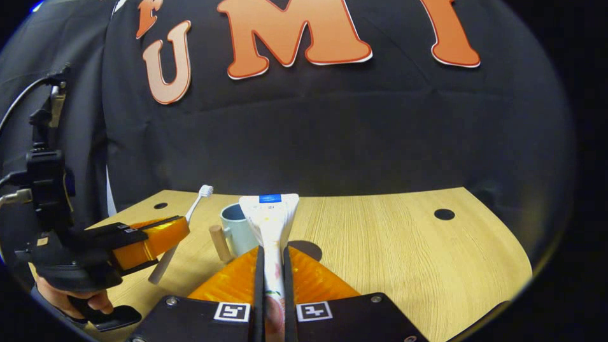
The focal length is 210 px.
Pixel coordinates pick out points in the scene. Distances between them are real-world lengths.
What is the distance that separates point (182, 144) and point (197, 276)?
497 millimetres

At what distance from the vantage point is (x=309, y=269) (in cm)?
11.1

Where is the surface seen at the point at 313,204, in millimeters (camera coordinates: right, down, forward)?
(27, 102, 539)

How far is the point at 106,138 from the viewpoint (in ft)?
1.852

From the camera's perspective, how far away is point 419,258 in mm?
295

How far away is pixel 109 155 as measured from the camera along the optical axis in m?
0.596

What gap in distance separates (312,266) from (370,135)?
0.411 metres

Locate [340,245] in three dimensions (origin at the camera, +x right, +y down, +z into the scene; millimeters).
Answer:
(75, 163, 370)

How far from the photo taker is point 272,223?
0.148 meters

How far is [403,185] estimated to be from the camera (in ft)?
1.695

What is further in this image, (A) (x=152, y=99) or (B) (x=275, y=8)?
(A) (x=152, y=99)

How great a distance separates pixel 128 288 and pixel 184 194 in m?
0.476

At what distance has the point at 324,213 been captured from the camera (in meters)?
0.493

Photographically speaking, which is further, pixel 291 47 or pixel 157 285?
pixel 291 47

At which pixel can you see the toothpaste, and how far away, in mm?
(269,225), 146 mm

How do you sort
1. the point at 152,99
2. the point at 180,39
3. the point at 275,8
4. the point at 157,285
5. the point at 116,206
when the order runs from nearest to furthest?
the point at 157,285, the point at 275,8, the point at 180,39, the point at 152,99, the point at 116,206

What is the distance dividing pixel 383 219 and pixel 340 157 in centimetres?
20.1

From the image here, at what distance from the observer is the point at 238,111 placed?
494mm
